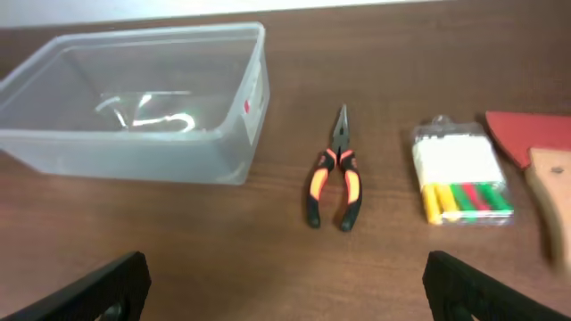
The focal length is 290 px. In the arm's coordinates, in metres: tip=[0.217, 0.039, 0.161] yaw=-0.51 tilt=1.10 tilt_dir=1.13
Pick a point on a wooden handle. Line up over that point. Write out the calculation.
Wooden handle: pixel (535, 160)
Going straight down, the gripper lands: below the picture
Gap right in the picture ≈ 0.227 m
Gap up in the picture ≈ 0.143 m
Picture right, in the arm's axes = (cos(yaw), sin(yaw)) = (cos(-0.51), sin(-0.51)) = (0.873, -0.488)
Picture up, in the arm's axes = (-sin(yaw), cos(yaw)) = (0.488, 0.873)
Move = gap right × picture right + gap up × picture up = 0.227 × (0.873, -0.488) + 0.143 × (0.488, 0.873) = (0.268, 0.014) m
Target = tip + move = (0.217, 0.039) + (0.268, 0.014) = (0.485, 0.053) m
Distance to move = √(0.268² + 0.014²) = 0.268 m
Lined up already (within 0.02 m)? 0.268 ≥ 0.02, so no
